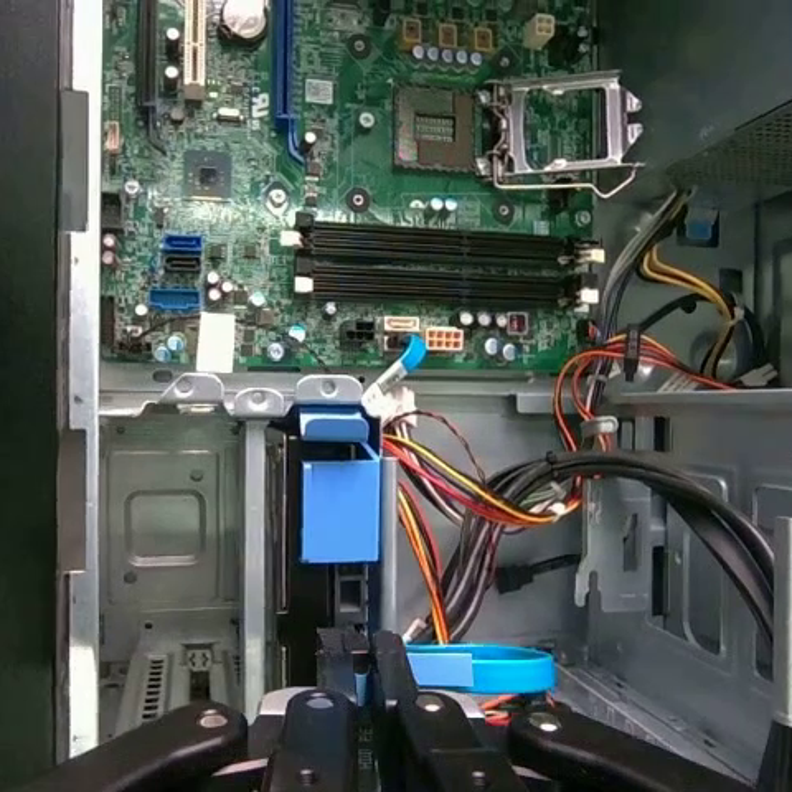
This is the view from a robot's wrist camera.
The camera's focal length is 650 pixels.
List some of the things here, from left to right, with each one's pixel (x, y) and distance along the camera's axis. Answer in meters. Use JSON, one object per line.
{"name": "green motherboard", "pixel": [304, 172], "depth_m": 0.314}
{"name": "black RAM slot", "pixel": [334, 282], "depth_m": 0.309}
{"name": "black RAM slot", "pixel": [365, 243], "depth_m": 0.312}
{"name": "blue flat cable", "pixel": [414, 353], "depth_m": 0.272}
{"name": "blue flat cable", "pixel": [477, 669], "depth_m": 0.156}
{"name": "metal CPU socket bracket", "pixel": [509, 167], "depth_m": 0.327}

